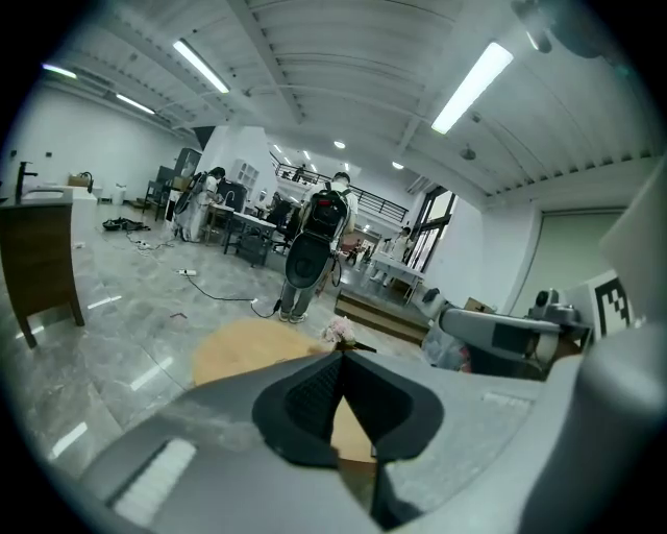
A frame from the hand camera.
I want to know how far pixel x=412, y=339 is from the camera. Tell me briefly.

From the lens, pixel x=412, y=339 is about 203.9 centimeters away.

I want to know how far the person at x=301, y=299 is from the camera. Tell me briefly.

From the lens, the person at x=301, y=299 is about 156.1 centimeters away.

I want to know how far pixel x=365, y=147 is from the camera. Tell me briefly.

From the lens, pixel x=365, y=147 is about 215.0 centimeters away.

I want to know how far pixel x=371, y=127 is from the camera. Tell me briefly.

From the lens, pixel x=371, y=127 is about 187.6 centimeters away.

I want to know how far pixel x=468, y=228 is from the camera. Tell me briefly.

From the lens, pixel x=468, y=228 is about 247.8 centimeters away.

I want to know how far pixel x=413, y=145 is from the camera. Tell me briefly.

From the lens, pixel x=413, y=145 is about 185.3 centimeters away.

